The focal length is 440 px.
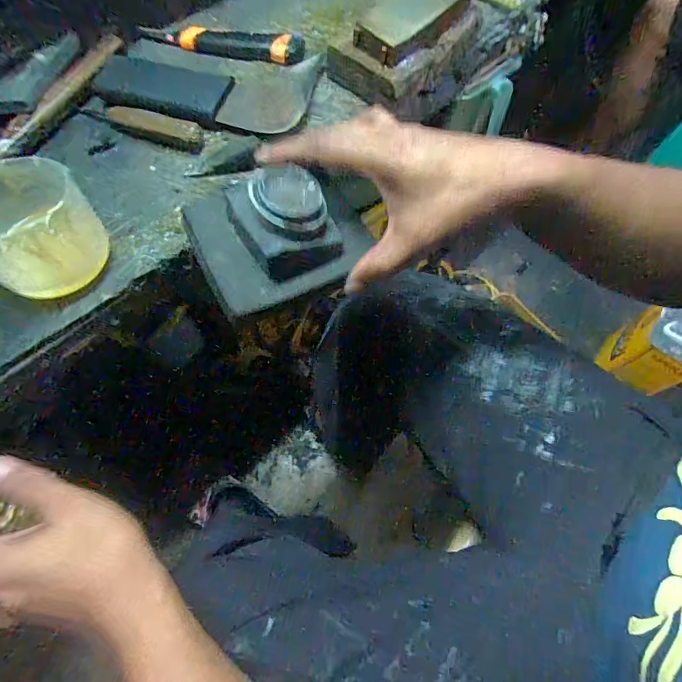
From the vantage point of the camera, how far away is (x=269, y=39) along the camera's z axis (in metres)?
0.483

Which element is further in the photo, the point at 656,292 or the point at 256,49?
the point at 256,49

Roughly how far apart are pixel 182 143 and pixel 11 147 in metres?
0.156

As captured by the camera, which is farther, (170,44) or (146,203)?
(170,44)

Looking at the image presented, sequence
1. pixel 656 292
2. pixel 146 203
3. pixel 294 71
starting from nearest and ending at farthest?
pixel 656 292 → pixel 146 203 → pixel 294 71

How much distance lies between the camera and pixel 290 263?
0.966 feet

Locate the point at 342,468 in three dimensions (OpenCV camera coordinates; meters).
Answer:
(0.001, 0.108, 0.373)

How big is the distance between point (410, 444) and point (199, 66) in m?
0.461

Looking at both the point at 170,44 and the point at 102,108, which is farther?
the point at 170,44

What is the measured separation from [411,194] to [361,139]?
48 mm

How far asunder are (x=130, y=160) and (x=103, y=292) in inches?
5.88

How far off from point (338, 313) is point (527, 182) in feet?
0.580

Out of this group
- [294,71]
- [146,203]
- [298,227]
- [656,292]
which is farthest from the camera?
[294,71]

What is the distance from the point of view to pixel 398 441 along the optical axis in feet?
1.258

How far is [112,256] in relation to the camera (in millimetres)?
397

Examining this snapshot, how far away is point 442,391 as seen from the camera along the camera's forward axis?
0.387 meters

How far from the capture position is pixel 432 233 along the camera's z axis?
0.947ft

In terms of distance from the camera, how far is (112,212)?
41.2cm

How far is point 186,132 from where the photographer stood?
437 mm

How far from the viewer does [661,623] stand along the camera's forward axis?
8.74 inches

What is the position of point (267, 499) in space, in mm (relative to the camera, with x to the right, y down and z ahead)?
(-60, 129, 358)

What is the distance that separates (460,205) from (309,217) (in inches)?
3.81

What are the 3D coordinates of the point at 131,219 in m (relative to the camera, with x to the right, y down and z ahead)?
(-0.197, -0.114, 0.413)
